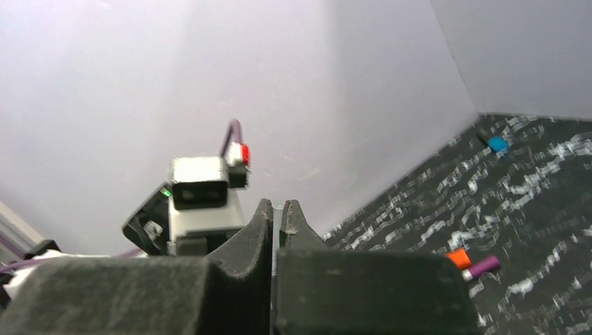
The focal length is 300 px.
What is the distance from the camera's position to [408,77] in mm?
740

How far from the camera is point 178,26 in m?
0.595

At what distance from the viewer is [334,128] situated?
2.366 feet

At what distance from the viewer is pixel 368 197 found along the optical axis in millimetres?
763

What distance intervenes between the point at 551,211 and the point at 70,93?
856 millimetres

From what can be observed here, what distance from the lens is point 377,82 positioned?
0.722 meters

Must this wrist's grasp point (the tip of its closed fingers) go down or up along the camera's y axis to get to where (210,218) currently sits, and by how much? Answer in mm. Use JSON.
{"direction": "down", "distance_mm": 21}

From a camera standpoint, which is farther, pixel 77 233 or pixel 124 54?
pixel 77 233

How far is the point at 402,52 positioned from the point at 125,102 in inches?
24.68

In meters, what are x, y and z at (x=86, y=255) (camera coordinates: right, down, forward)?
(-0.455, 0.183, 0.648)

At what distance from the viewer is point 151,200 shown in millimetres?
291

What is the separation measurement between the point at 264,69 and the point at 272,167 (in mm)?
219

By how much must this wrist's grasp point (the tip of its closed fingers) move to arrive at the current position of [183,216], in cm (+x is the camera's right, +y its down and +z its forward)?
(-8.2, 1.8, 9.0)

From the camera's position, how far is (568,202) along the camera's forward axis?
448 mm

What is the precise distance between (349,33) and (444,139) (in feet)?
1.187

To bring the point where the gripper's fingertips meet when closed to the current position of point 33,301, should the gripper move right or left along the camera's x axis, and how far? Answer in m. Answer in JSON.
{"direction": "left", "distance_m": 0.019}

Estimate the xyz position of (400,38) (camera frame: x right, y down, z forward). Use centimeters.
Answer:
(24.6, -31.4, 71.3)

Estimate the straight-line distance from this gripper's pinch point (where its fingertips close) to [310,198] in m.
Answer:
0.599

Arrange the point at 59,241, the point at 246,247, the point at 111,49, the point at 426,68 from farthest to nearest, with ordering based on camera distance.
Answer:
the point at 426,68
the point at 59,241
the point at 111,49
the point at 246,247

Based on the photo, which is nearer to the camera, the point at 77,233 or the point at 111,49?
the point at 111,49

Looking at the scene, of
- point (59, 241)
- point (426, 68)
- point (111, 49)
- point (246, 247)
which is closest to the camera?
point (246, 247)

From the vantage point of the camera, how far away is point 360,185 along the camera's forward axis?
77.0cm

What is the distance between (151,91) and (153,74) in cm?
3.5

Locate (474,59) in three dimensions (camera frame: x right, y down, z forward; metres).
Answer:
(0.422, -0.263, 0.711)

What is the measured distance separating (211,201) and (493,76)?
73.1 centimetres

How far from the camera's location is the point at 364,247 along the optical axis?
24.46 inches
